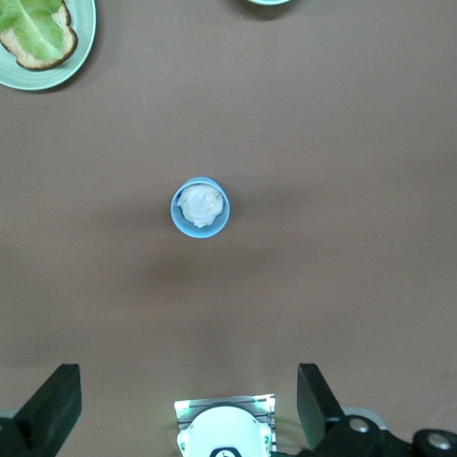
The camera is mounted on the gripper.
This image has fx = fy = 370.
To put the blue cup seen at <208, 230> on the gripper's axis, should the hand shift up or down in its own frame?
up
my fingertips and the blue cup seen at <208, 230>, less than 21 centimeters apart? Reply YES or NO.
NO
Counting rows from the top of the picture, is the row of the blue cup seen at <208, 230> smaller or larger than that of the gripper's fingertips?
smaller
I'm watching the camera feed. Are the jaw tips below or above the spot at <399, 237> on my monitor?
below
